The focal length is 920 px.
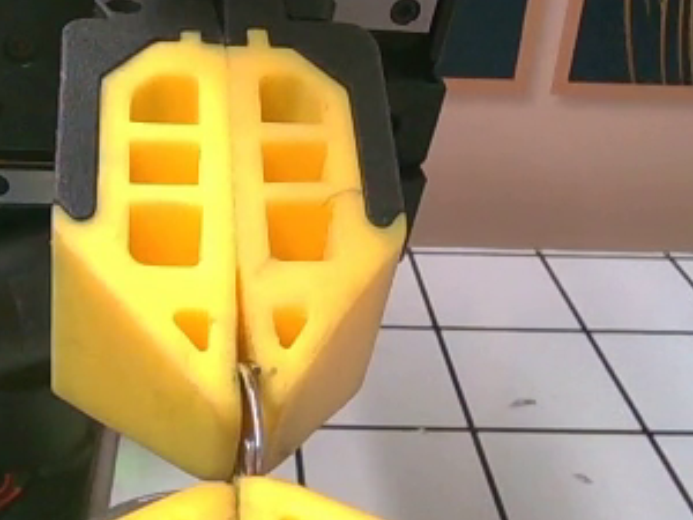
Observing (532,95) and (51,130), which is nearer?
(51,130)

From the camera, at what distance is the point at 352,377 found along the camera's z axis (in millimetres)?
135

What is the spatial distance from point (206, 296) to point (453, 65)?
0.636 metres

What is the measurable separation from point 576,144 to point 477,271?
0.154 meters

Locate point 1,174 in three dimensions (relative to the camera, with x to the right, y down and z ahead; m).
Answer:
(-0.070, -0.017, 0.178)

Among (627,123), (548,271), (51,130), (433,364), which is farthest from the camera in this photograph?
(627,123)

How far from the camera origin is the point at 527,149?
76.4 centimetres

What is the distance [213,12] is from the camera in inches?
5.93

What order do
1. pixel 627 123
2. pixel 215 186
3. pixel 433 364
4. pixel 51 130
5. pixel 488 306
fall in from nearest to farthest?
pixel 215 186
pixel 51 130
pixel 433 364
pixel 488 306
pixel 627 123

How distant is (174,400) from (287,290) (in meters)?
0.021

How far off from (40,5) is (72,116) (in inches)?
1.41

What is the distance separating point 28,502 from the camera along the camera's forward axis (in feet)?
1.418

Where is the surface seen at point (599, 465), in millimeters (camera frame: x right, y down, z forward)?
(134, 110, 523)

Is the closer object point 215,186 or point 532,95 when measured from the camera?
point 215,186

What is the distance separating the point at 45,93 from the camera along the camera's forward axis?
163 millimetres

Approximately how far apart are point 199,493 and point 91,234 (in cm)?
4.5

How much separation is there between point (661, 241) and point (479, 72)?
222 millimetres

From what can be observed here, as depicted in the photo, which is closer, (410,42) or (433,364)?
(410,42)

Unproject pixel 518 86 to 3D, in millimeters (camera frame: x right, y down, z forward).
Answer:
(134, -138, 739)

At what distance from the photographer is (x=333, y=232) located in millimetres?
131

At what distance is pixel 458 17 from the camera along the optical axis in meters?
0.707

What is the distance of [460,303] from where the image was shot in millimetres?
651

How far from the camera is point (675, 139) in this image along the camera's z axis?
0.776 m
